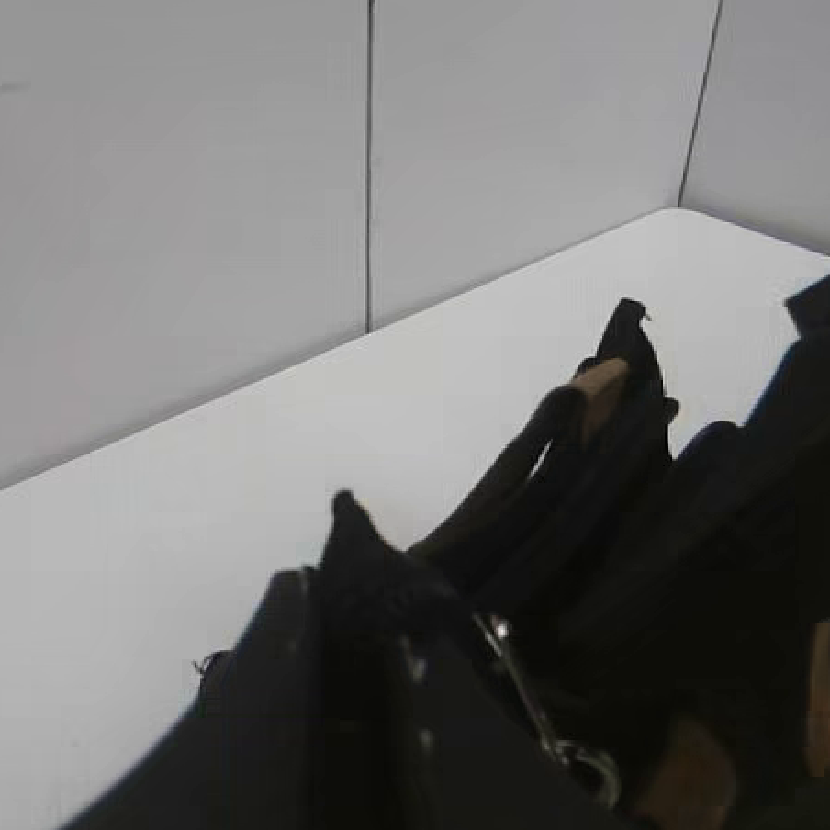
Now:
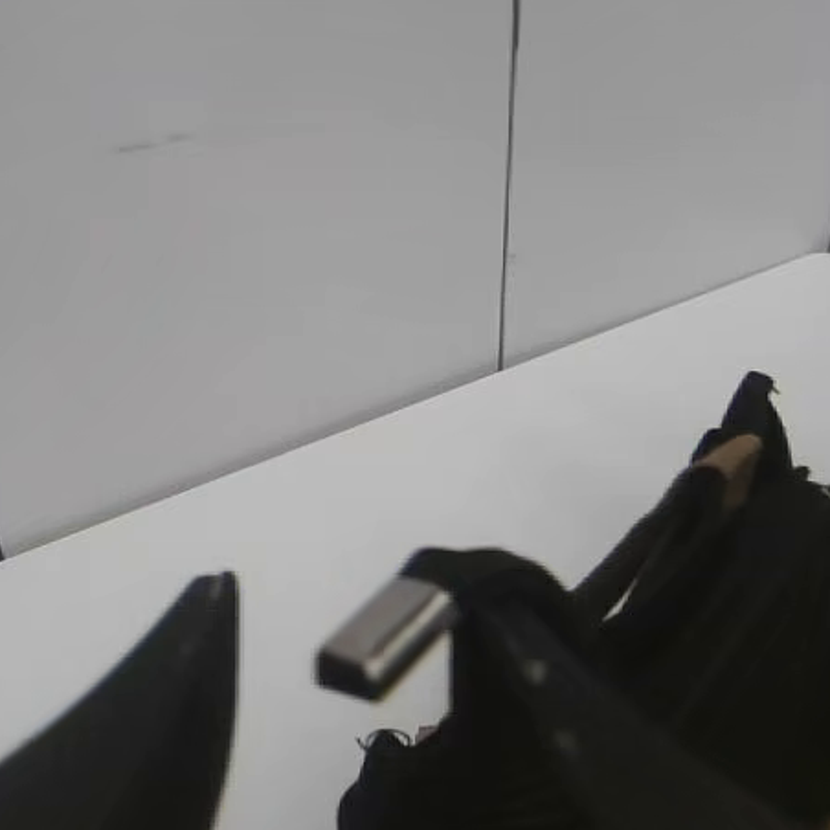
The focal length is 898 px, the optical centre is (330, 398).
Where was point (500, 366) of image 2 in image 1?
[369, 327]
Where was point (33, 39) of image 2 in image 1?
out of view
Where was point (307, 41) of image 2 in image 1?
out of view
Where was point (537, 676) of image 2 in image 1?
on the gripper
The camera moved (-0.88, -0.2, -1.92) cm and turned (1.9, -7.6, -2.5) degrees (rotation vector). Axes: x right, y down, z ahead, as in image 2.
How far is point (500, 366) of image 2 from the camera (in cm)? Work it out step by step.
Match in image 1: (369, 327)
Lens distortion: small
Corrected for the turn = (369, 327) rotated by (-1.9, 7.6, 2.5) degrees = (492, 361)
Parallax in x = 492 − 500 = -8 px, too small to triangulate
Estimated depth ≈ 60.8 cm
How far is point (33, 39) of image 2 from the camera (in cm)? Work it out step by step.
Match in image 1: out of view, so can't triangulate
Estimated depth ≈ 37.3 cm
